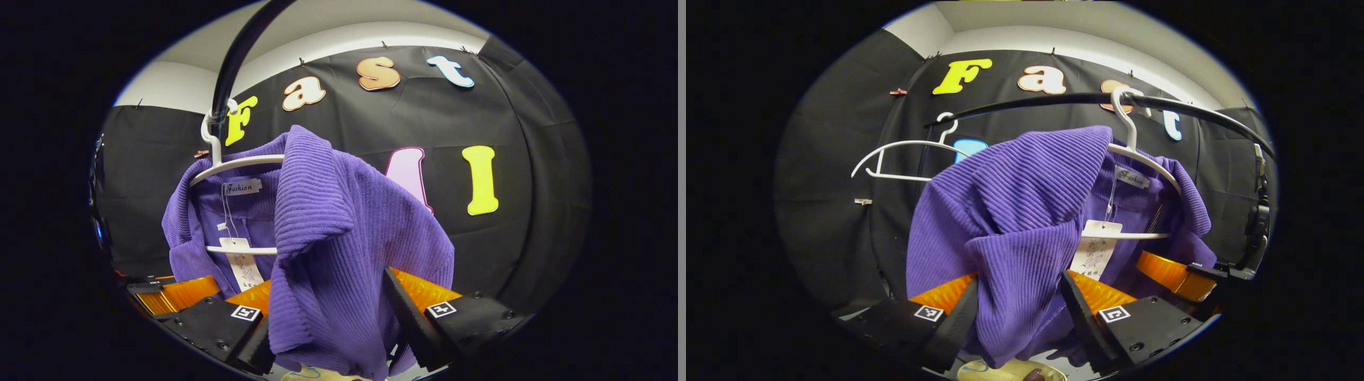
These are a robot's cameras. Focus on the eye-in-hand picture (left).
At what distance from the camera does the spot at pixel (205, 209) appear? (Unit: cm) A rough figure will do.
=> 15 centimeters.
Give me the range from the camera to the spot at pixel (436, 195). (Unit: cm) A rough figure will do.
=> 49 centimeters.
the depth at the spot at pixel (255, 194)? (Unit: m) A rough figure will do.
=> 0.15 meters.
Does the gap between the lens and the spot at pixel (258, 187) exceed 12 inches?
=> No.
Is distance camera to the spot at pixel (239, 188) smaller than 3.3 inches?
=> No.
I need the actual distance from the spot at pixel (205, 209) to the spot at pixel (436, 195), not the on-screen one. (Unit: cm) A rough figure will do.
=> 58 centimeters.
